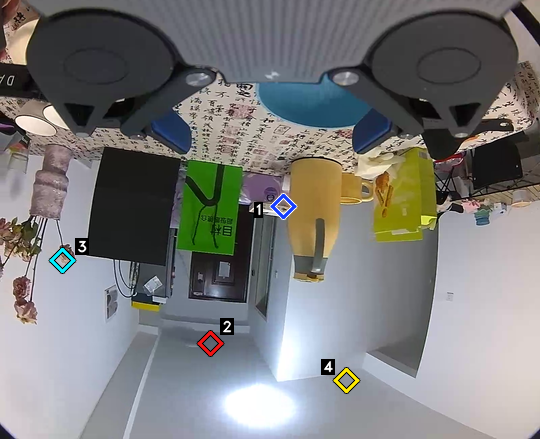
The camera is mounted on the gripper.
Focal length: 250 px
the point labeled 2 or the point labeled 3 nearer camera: the point labeled 3
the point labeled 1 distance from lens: 84.2 centimetres
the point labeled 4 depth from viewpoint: 298.1 centimetres
